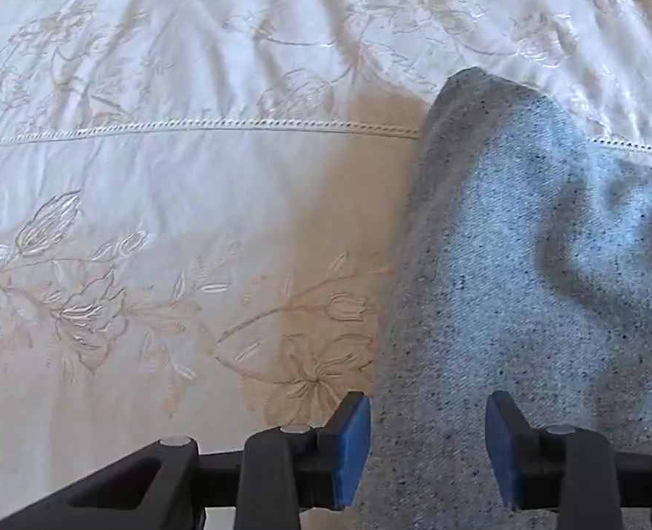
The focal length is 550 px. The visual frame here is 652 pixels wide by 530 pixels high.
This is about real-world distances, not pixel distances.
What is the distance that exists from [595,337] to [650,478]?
13.4 centimetres

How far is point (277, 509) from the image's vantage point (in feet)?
0.25

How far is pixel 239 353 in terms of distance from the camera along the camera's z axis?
266 mm

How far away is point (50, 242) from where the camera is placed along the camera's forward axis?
320mm

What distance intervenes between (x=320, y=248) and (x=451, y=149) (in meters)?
0.08

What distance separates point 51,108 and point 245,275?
0.23m

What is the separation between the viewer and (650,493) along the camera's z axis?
3.10 inches

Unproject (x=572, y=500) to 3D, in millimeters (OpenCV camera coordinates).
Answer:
(35, 35, 68)

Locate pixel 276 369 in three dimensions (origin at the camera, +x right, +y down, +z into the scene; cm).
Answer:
(-2.4, 4.9, 25.9)

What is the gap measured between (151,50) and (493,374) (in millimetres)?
347

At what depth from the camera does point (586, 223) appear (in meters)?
0.22

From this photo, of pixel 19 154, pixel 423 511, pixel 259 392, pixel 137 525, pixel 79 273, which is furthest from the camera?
pixel 19 154

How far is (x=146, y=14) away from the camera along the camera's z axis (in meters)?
0.41

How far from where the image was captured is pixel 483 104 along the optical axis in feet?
0.84

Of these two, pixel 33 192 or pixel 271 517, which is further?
pixel 33 192

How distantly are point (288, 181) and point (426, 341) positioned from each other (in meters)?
0.14

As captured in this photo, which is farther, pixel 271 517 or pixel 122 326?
pixel 122 326

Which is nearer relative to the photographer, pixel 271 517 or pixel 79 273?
pixel 271 517

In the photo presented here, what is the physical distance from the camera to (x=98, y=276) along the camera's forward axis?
0.30 meters

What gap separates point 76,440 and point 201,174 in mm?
168

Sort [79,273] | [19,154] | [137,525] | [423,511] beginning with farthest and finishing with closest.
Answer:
[19,154] > [79,273] > [423,511] > [137,525]

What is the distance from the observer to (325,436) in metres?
0.10

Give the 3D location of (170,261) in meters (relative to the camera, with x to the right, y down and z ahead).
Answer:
(-0.087, -0.002, 0.297)
